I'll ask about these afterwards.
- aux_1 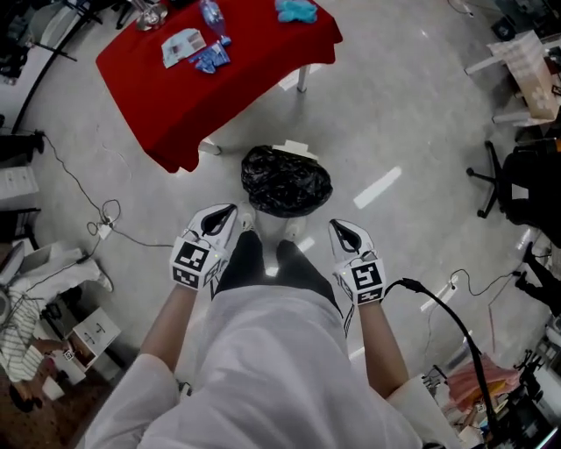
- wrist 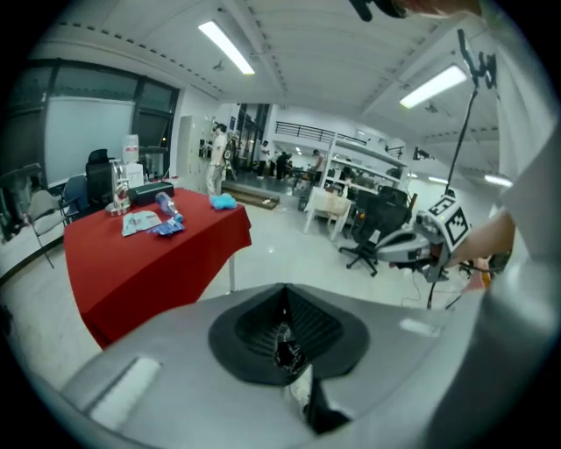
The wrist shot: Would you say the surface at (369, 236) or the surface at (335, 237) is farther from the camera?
surface at (335, 237)

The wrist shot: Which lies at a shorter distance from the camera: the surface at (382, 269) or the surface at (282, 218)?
surface at (382, 269)

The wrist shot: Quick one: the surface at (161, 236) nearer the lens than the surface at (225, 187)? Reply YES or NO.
YES

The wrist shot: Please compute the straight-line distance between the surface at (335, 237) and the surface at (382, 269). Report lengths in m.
0.98

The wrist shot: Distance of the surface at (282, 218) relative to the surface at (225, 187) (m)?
1.98

